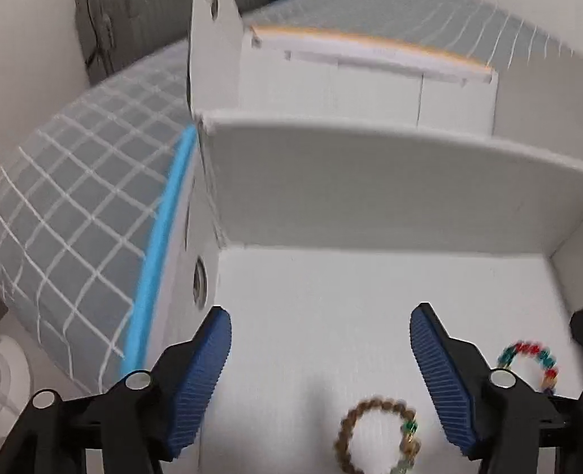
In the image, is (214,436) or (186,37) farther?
(186,37)

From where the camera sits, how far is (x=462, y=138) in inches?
7.45

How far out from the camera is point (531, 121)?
12.59 inches

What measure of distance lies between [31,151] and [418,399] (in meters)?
0.482

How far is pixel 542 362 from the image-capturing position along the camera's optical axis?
0.219m

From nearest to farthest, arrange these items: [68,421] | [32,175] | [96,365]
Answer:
[68,421]
[96,365]
[32,175]

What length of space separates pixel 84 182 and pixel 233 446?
27.9cm

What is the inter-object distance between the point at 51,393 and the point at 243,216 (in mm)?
191

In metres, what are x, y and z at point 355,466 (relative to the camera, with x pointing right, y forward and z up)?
(0.037, 0.181, -0.144)

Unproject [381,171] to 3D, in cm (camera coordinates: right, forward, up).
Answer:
(5.7, 21.1, 4.1)

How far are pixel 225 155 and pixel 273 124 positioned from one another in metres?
0.035

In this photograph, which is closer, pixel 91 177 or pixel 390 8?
pixel 91 177

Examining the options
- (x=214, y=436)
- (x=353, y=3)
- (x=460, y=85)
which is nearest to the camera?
(x=214, y=436)

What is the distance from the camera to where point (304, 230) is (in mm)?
259

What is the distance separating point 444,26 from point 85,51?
0.904 m

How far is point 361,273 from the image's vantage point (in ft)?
0.878

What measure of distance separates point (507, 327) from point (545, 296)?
0.065 meters

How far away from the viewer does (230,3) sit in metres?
0.250

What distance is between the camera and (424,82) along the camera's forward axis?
0.384 meters

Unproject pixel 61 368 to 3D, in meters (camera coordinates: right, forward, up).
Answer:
(-0.202, 0.239, -0.114)

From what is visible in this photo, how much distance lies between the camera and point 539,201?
225 millimetres

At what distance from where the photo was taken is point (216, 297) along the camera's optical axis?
0.250m
